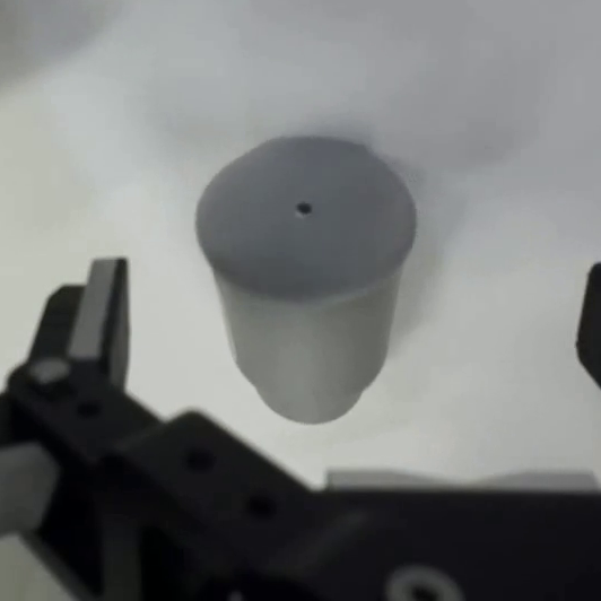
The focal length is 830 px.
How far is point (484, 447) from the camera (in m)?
0.254
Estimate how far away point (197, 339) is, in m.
0.259
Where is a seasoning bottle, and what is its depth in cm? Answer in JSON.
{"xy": [305, 257], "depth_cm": 16.6}
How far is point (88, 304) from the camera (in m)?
0.137
